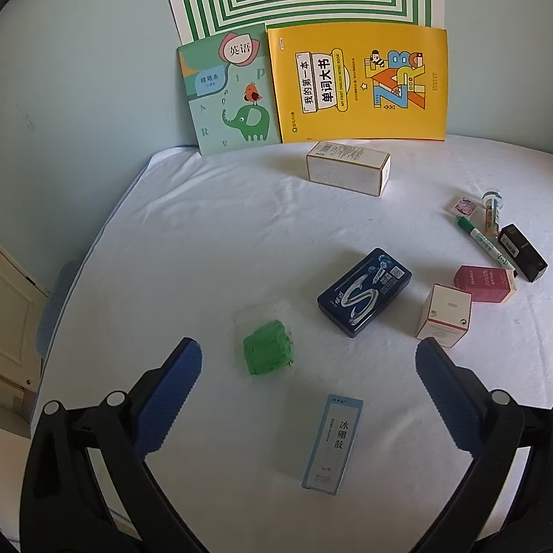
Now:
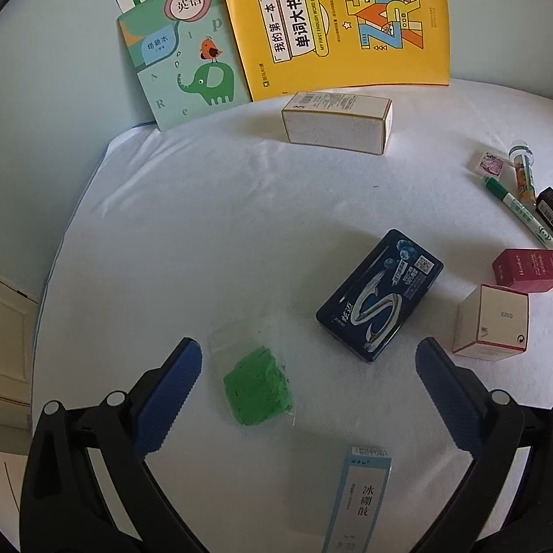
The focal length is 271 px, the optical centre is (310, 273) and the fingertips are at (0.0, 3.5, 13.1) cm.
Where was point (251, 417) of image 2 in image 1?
[260, 368]
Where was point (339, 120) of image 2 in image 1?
[348, 168]
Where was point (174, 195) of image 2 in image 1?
[210, 211]
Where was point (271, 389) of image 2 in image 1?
[279, 346]
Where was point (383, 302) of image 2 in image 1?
[365, 294]
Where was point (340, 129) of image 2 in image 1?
[348, 174]
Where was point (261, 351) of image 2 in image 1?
[274, 322]
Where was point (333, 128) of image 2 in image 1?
[343, 173]
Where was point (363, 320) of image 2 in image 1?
[350, 304]
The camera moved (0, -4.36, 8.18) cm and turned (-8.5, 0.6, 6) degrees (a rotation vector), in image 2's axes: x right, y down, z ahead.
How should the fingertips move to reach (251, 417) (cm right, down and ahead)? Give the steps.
In image 1: (260, 368)
Lens distortion: too large to triangulate
Estimated depth ≈ 16.1 cm
Right of the camera ≈ -4.0 cm
Down from the camera ≈ 9.7 cm
Offset = (right, down, depth) − fingertips = (-4.0, 9.7, 16.1) − (0.0, 3.5, 13.1) = (-4.0, 6.2, 3.0) cm
Between the fingers? no
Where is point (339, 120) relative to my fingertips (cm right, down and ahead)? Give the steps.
In image 1: (348, 168)
Lens distortion: too large to triangulate
Estimated depth ≈ 24.8 cm
Right of the camera ≈ 3.0 cm
Down from the camera ≈ -15.9 cm
Offset = (right, down, depth) − fingertips = (3.0, -15.9, 24.8) − (0.0, 3.5, 13.1) = (3.0, -19.4, 11.7) cm
Between the fingers? no
